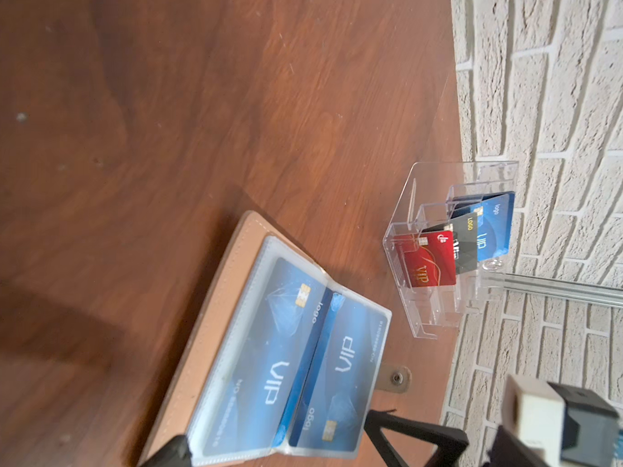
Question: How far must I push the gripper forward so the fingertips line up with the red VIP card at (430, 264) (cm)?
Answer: 22.4 cm.

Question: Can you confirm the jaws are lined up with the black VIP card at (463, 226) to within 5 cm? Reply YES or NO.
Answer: NO.

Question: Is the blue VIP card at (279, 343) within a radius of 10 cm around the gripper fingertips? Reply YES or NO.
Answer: YES.

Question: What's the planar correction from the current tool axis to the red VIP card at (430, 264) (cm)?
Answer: Right: 9.1 cm and down: 5.1 cm.

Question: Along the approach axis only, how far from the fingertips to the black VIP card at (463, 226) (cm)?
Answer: 22.0 cm.

